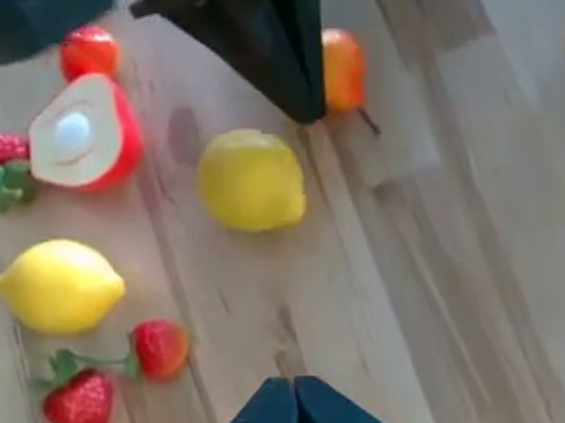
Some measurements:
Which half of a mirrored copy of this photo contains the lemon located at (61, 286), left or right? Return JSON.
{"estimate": "right"}
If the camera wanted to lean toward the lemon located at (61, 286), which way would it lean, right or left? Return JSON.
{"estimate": "left"}
